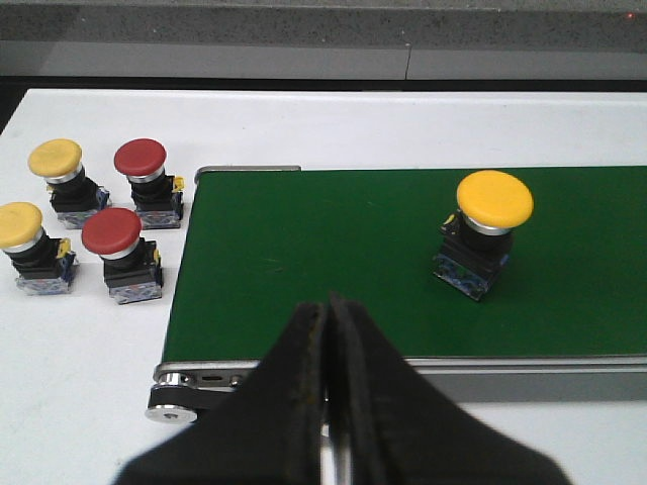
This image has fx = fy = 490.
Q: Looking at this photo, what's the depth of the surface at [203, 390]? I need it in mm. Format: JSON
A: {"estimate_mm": 272}
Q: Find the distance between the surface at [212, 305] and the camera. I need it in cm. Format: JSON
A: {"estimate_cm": 30.1}
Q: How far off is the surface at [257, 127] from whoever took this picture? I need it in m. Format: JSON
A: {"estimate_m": 0.503}
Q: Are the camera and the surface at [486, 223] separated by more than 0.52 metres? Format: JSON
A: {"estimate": false}
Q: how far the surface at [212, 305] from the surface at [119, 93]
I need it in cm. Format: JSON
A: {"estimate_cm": 33.8}
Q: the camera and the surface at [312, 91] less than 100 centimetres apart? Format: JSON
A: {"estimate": true}
